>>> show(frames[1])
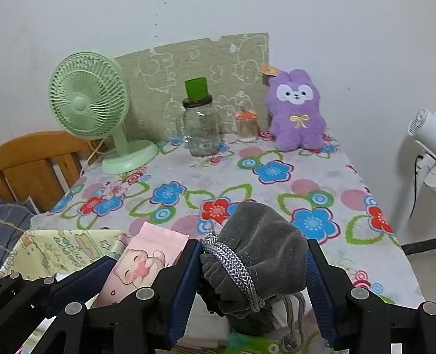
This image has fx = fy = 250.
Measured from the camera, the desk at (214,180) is 52cm away.
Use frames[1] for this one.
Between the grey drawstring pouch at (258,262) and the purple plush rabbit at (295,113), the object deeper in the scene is the purple plush rabbit.
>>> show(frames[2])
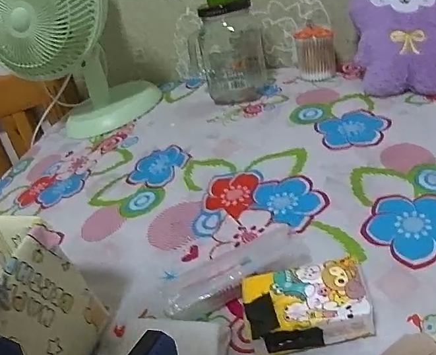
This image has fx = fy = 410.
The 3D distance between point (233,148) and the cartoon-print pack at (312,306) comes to 26cm.
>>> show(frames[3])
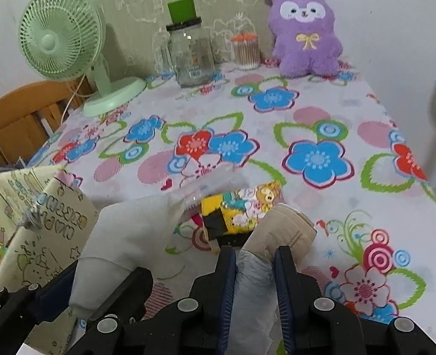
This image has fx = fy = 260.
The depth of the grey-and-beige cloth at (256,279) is 12cm.
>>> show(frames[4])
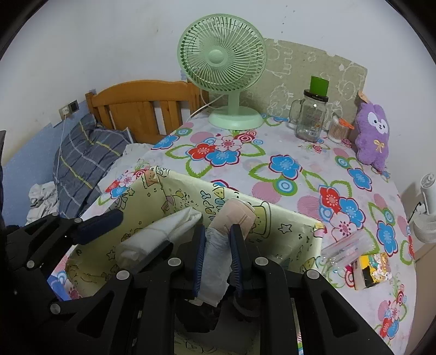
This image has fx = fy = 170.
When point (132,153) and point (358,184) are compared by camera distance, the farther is point (132,153).
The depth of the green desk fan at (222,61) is 29cm.
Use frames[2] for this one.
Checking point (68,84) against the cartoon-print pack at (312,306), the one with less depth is the cartoon-print pack at (312,306).
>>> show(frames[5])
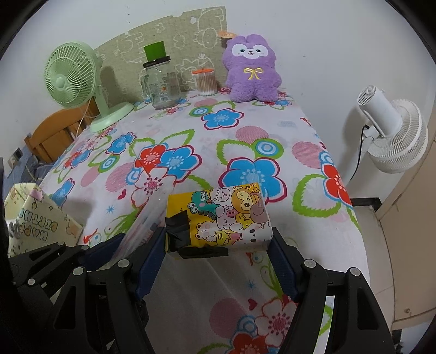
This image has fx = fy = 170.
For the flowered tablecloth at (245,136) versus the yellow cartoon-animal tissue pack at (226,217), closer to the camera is the yellow cartoon-animal tissue pack.
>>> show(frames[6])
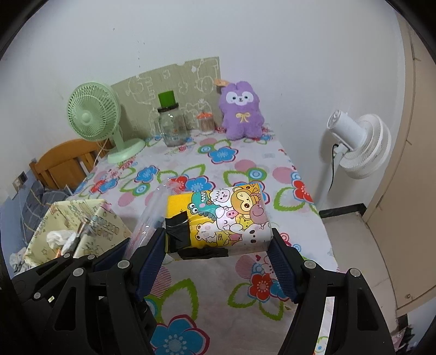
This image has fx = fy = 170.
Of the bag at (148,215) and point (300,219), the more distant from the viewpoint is point (300,219).
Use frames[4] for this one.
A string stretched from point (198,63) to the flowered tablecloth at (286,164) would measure 31cm.
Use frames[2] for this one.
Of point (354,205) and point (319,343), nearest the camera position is point (319,343).
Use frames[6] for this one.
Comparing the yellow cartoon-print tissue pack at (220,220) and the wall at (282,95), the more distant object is the wall.
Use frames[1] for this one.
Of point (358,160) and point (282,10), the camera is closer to point (282,10).
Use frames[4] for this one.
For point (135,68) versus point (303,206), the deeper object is point (135,68).
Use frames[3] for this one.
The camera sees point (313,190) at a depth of 25cm.
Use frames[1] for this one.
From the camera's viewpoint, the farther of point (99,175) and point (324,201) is point (99,175).
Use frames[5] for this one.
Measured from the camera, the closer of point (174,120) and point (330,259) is point (330,259).
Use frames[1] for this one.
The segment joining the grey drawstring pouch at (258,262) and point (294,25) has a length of 65cm.
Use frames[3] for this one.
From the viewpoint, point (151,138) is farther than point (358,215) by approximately 19cm.
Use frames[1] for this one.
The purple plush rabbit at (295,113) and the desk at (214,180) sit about 25cm from each other.
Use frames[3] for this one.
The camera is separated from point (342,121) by 33cm.
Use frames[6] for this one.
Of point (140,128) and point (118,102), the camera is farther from point (140,128).
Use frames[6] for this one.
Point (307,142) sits 68cm from the camera.
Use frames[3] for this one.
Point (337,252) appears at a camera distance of 20cm.
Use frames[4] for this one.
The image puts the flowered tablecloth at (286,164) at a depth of 35cm.
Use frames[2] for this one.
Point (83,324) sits 26cm from the camera.
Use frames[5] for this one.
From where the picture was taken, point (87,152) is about 33cm away.
